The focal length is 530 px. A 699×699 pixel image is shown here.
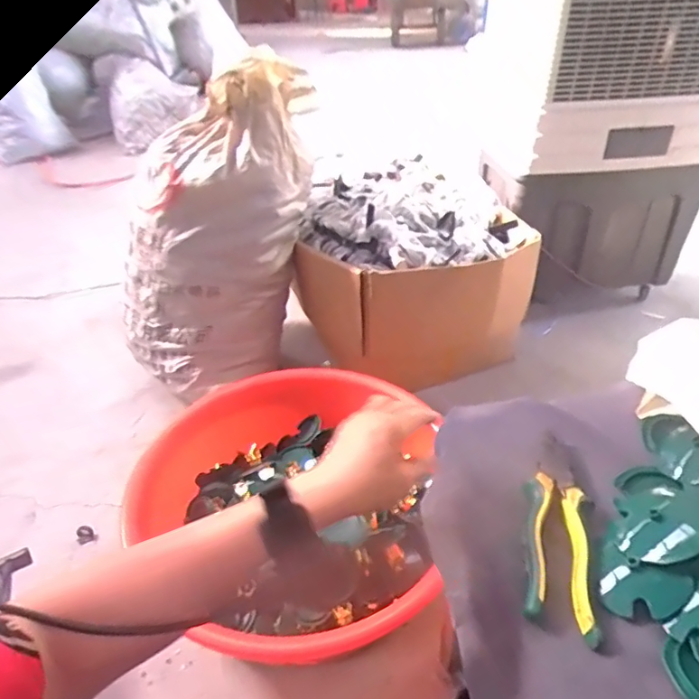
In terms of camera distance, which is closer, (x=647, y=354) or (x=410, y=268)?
(x=647, y=354)

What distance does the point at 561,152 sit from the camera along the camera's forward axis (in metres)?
1.302

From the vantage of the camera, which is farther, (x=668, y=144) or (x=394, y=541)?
(x=668, y=144)

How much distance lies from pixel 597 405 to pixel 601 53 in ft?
3.222

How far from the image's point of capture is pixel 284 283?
1.267 meters

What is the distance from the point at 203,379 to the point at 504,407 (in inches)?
31.64

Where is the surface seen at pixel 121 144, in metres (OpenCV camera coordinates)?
(-1.058, -0.949, 2.456)

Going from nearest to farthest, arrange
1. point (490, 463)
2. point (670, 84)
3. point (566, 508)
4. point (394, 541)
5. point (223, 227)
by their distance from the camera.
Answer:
point (566, 508), point (490, 463), point (394, 541), point (223, 227), point (670, 84)

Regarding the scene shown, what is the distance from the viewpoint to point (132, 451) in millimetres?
1142

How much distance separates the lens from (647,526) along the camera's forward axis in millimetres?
467

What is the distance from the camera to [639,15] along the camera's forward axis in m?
1.154

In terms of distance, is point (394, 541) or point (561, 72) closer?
point (394, 541)

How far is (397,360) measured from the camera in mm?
1274

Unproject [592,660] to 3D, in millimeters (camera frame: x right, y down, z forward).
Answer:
(177, 226, 385)

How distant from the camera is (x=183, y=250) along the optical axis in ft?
3.568

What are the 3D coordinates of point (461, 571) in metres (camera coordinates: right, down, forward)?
(0.102, 0.202, 0.481)

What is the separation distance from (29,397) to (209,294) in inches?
22.01

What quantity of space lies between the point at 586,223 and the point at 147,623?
1.443 meters

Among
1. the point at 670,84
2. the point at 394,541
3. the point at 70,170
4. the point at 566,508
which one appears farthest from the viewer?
the point at 70,170

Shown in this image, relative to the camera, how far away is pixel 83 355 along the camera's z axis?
1581mm

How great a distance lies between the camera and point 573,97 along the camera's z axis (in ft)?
4.067

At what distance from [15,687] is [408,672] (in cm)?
66.7

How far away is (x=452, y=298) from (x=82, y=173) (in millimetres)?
1924
